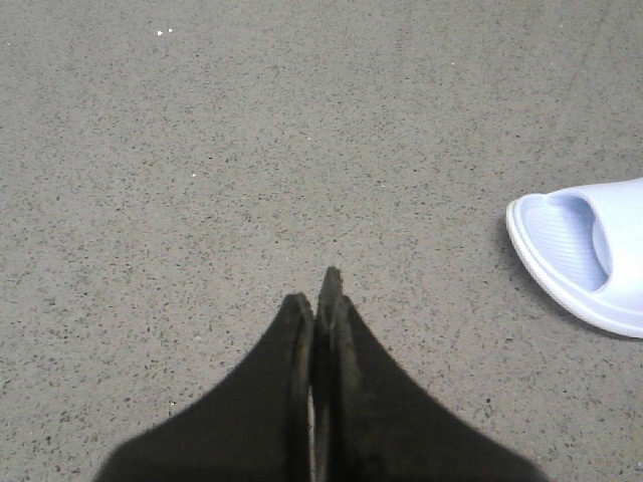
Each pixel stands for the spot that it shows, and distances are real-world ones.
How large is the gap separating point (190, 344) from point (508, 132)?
1.003 ft

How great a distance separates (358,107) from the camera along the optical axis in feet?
1.45

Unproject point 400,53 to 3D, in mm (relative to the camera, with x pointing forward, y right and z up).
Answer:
(493, 78, 165)

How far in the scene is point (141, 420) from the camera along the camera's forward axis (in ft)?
0.90

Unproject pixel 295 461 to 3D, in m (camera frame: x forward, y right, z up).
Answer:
(0.069, -0.004, -0.034)

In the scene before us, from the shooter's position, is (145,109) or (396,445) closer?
(396,445)

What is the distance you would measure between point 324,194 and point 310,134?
2.74 inches

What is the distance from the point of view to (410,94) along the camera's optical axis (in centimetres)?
45.2

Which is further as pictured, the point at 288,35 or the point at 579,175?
the point at 288,35

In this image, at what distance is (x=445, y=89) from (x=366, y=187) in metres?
0.14

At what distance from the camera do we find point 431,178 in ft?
1.27

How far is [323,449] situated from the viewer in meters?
0.10

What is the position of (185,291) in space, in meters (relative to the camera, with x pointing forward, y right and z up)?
(0.326, -0.090, -0.048)

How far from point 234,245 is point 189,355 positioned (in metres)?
0.08

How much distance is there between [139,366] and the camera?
294 millimetres

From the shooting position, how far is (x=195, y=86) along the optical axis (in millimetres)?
462

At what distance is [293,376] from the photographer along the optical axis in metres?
0.09

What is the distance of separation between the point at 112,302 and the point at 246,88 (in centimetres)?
23.3

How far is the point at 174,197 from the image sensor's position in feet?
1.24

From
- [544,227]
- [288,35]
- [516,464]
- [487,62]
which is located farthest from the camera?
[288,35]

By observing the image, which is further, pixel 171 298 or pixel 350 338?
pixel 171 298

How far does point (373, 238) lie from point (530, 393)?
0.449 ft

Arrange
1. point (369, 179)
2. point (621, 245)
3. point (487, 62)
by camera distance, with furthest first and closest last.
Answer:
point (487, 62)
point (369, 179)
point (621, 245)
